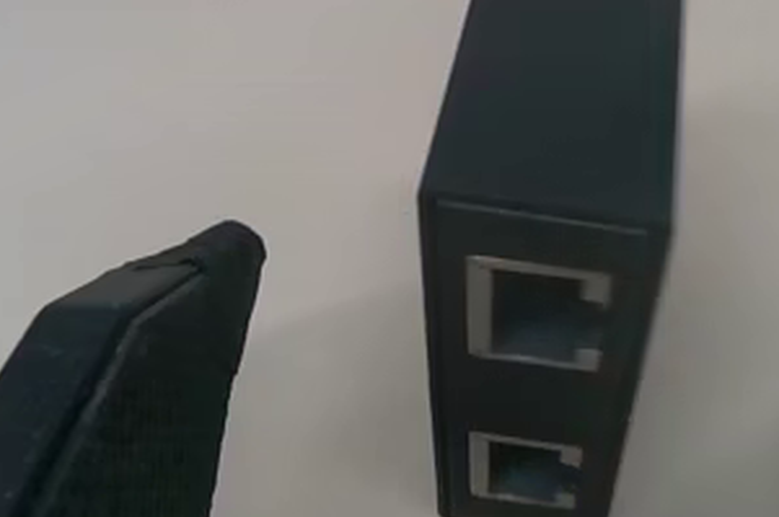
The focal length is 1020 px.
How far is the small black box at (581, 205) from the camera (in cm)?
8.1
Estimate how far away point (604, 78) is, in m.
0.091
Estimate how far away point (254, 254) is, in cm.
10.3
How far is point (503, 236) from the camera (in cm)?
8.2
